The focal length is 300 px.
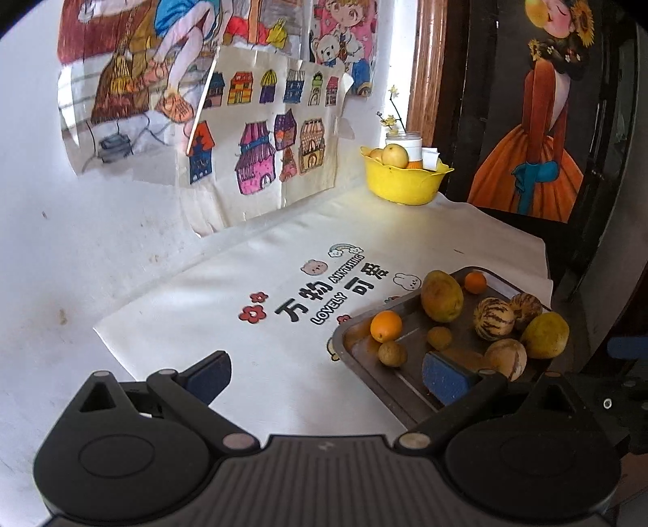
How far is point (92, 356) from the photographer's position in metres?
0.27

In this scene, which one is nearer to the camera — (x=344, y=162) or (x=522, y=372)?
(x=522, y=372)

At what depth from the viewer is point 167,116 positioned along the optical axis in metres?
0.28

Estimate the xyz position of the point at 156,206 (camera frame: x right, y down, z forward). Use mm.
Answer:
(-212, -94, 323)

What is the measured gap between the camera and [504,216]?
3.283 ft

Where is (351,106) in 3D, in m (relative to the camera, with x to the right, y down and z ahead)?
(0.054, -0.381, 0.576)

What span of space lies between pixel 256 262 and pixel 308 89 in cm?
31.4

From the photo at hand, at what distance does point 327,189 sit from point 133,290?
1.437ft

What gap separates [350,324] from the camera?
321 millimetres

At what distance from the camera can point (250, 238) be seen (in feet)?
1.57

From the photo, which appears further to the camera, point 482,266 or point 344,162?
point 344,162

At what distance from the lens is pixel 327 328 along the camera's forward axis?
33.3 cm

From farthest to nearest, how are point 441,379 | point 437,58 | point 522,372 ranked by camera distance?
point 437,58 → point 522,372 → point 441,379

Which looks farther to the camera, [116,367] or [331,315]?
[331,315]

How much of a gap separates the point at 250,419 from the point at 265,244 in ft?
0.97

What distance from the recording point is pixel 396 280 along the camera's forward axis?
41.9 cm

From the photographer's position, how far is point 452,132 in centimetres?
81.3

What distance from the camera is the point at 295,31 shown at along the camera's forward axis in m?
0.35

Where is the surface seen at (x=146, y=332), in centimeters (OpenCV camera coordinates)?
(-20.4, 5.7, 29.2)

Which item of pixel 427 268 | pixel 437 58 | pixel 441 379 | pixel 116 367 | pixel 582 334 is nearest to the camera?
pixel 441 379

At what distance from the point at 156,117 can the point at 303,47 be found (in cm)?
28.2

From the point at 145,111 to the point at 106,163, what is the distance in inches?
2.84

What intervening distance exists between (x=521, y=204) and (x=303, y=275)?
101.4cm
